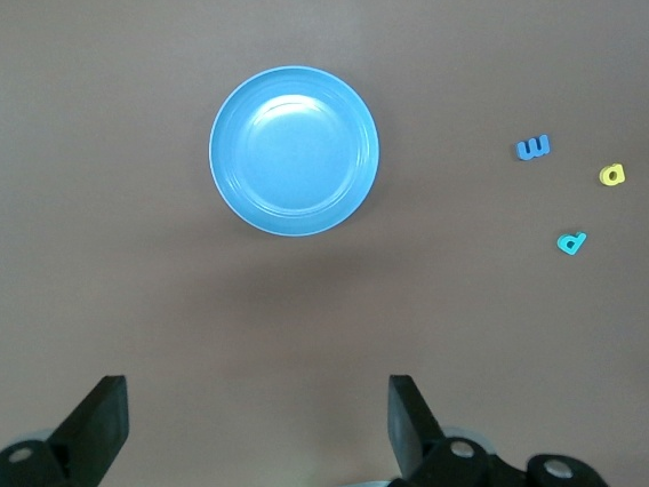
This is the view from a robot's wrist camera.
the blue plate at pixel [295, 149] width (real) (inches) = 7.8
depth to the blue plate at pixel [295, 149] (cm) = 53.4
